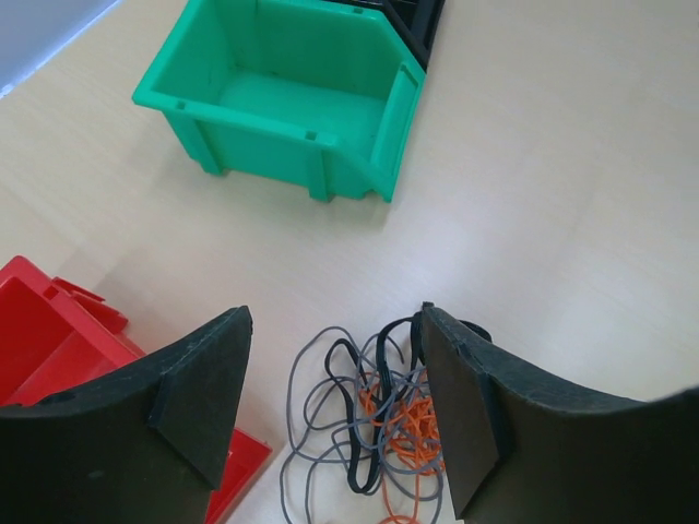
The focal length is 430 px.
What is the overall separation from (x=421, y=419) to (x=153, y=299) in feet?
0.680

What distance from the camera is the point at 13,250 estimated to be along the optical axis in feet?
1.077

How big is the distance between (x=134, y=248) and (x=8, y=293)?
96mm

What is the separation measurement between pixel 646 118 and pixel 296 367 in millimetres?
356

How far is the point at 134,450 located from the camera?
0.071 metres

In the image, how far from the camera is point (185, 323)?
30.6 cm

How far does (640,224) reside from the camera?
32.7 cm

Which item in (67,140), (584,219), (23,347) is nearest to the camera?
(23,347)

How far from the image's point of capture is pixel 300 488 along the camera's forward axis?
26.7 centimetres

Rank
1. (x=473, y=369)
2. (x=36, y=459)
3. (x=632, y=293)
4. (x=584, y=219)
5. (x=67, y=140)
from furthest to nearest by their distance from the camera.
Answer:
(x=67, y=140) > (x=584, y=219) > (x=632, y=293) > (x=473, y=369) > (x=36, y=459)

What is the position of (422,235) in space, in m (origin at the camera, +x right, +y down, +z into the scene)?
(0.053, -0.025, 0.327)

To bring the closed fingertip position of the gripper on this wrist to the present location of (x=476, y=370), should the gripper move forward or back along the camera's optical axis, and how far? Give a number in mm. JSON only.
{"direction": "back", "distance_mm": 62}

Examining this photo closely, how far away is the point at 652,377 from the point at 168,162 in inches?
15.67

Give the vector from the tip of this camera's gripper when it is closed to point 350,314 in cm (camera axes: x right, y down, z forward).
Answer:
(0.4, 1.7, 15.7)

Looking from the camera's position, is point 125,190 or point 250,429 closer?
point 250,429

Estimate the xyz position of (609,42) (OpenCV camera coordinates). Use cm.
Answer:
(23.8, -20.9, 39.1)

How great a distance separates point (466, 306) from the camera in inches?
12.10

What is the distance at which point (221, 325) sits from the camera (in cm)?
12.0

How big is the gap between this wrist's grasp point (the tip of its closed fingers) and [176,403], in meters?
0.070

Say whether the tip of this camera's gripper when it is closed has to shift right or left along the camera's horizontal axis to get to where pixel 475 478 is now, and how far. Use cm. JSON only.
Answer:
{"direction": "right", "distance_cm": 3.1}

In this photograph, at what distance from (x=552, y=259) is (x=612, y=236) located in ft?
0.173

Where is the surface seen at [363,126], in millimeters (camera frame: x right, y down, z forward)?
(9, -119, 359)

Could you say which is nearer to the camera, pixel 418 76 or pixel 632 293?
pixel 632 293

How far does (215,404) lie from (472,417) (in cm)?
6.5

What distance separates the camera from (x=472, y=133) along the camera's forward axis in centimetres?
35.8

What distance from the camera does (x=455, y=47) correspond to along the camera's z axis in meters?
0.391

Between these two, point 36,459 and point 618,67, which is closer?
point 36,459
